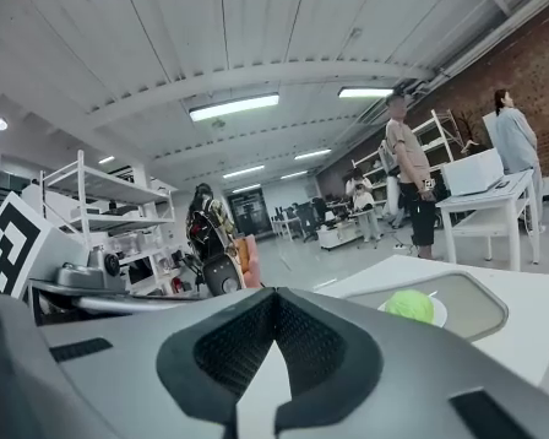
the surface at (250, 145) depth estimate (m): 4.2
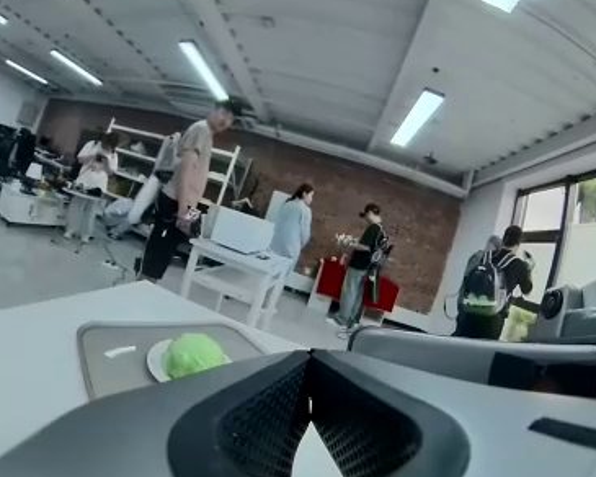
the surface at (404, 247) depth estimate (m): 3.9
